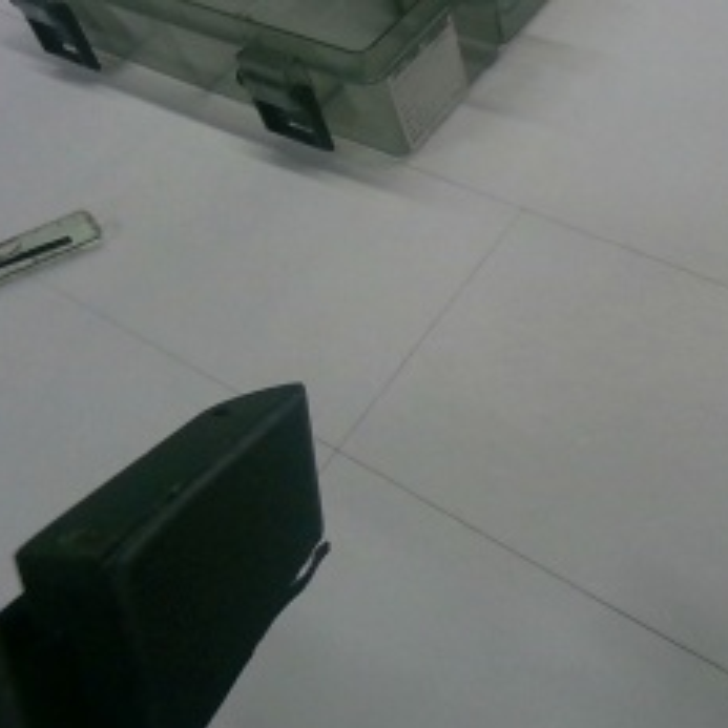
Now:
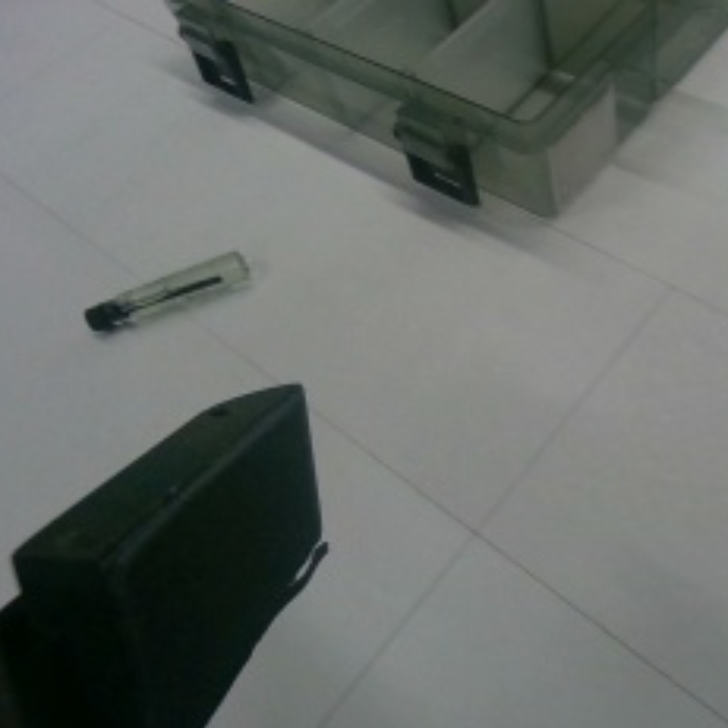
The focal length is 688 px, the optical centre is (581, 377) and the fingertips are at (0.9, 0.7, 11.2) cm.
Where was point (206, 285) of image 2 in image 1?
[53, 247]
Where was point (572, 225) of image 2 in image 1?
[426, 162]
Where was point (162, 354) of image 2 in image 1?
[9, 318]
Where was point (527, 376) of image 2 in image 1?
[387, 303]
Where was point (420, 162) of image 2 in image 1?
[270, 109]
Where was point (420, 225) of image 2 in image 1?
[278, 174]
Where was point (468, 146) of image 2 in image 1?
[311, 86]
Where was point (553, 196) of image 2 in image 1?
[403, 134]
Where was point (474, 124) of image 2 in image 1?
[313, 61]
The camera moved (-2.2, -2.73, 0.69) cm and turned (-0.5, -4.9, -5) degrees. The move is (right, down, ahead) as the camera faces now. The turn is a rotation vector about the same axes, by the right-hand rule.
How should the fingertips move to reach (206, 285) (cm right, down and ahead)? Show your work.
Match in image 1: (53, 247)
Lens distortion: small
Corrected for the turn = (53, 247) rotated by (0.5, 4.9, 5) degrees = (152, 208)
Disparity in y = 208 − 285 = -77 px
Pixels from centre = 208 − 377 = -169 px
Depth = (focal length × move down − pixels from centre × move ahead) ÷ disparity = (688 × (-2.73) − (-169) × 0.69) ÷ (-77) = (-1878.24 − (-116.61)) ÷ (-77) = -1761.63 ÷ (-77) = 22.9 cm
Right of the camera = (x − centre x) × depth ÷ focal length = (206 − 581) × 22.9 ÷ 688 = -12.5 cm
Down from the camera = (y − centre y) × depth ÷ focal length = (285 − 377) × 22.9 ÷ 688 = -3.1 cm
From the fingertips = (right, down, depth) − fingertips = (-12.5, -3.1, 22.9) − (0.9, 0.7, 11.2) = (-13.4, -3.8, 11.7) cm
If I closed now, would that point be between the fingertips? no
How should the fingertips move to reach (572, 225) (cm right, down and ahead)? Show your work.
Match in image 1: (426, 162)
Lens distortion: small
Corrected for the turn = (426, 162) rotated by (0.5, 4.9, 5) degrees = (506, 148)
Disparity in y = 148 − 225 = -77 px
Pixels from centre = 148 − 377 = -229 px
Depth = (focal length × move down − pixels from centre × move ahead) ÷ disparity = (688 × (-2.73) − (-229) × 0.69) ÷ (-77) = (-1878.24 − (-158.01)) ÷ (-77) = -1720.23 ÷ (-77) = 22.3 cm
Right of the camera = (x − centre x) × depth ÷ focal length = (572 − 581) × 22.3 ÷ 688 = -0.3 cm
Down from the camera = (y − centre y) × depth ÷ focal length = (225 − 377) × 22.3 ÷ 688 = -4.9 cm
From the fingertips = (right, down, depth) − fingertips = (-0.3, -4.9, 22.3) − (0.9, 0.7, 11.2) = (-1.2, -5.6, 11.1) cm
If I closed now, would that point be between the fingertips? no
